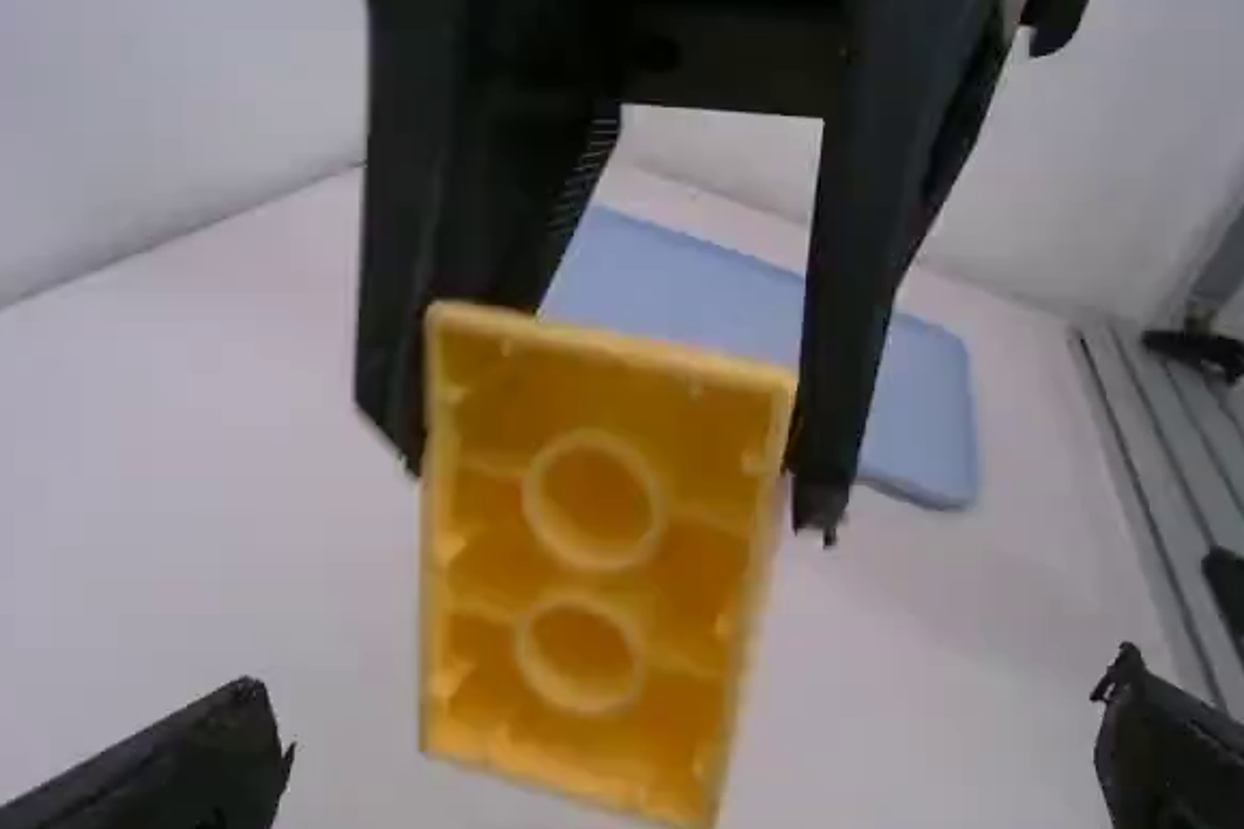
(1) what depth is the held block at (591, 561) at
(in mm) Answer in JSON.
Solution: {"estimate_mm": 79}
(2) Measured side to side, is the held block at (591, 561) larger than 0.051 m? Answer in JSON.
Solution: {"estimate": false}
